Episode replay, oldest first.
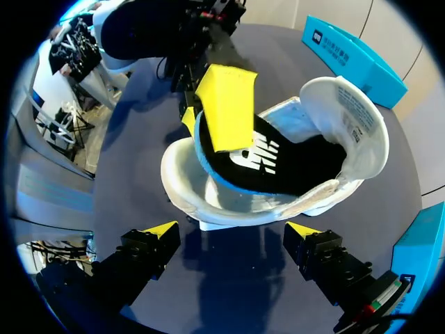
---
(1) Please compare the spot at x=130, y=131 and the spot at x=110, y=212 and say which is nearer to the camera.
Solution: The spot at x=110, y=212.
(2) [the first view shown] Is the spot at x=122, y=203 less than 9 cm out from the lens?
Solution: No.
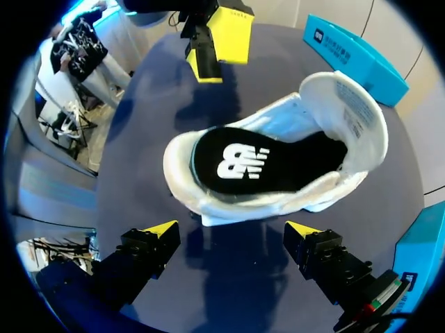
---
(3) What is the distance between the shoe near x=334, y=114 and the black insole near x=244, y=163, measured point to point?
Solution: 8.9 cm.
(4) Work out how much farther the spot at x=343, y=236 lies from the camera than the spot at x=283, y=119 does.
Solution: 3.8 cm.
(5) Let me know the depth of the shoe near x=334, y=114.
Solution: 9.0 cm.
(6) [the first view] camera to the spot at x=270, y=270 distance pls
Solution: 16.1 cm.
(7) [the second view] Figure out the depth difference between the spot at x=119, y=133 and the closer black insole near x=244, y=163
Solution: 11.9 cm.
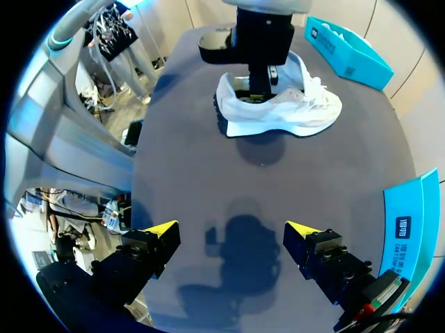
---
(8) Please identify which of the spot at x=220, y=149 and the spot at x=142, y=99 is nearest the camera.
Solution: The spot at x=220, y=149.
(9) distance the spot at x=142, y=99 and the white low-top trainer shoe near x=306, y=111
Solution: 181.9 cm.
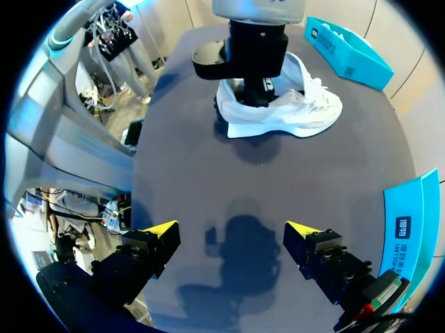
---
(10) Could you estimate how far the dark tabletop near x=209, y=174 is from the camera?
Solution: 28.6 cm.
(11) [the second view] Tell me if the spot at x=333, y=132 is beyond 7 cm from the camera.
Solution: Yes.
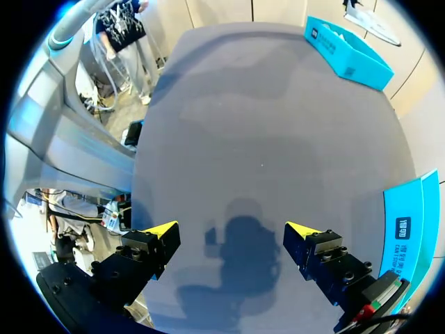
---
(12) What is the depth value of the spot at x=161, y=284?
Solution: 22.9 cm.
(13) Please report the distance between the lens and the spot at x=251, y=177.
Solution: 27.6 cm.
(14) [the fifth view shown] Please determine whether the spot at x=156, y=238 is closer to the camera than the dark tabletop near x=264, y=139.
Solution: Yes.
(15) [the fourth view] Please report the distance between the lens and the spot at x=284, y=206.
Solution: 25.5 cm.
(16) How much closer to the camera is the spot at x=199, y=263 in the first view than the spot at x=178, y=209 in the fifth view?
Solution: 10.7 cm.
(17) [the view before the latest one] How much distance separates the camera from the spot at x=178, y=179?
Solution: 29.0 cm.
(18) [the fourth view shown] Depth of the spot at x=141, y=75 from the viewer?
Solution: 156.1 cm.
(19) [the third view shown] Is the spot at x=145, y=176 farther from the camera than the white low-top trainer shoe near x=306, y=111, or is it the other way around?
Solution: The spot at x=145, y=176.
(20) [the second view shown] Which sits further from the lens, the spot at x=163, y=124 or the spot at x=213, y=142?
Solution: The spot at x=163, y=124.
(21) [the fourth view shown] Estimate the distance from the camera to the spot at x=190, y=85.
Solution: 36.5 cm.
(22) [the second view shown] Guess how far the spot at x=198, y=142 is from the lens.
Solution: 10.4 cm.
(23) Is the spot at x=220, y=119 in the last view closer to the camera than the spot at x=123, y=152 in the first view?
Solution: No.
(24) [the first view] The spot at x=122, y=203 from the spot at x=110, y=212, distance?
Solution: 3.6 cm.
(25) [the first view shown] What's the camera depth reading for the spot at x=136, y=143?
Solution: 23.0 cm.
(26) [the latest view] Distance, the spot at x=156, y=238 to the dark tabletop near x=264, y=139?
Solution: 27.1 cm.
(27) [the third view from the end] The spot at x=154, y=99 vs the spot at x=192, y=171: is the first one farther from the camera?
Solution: Yes.
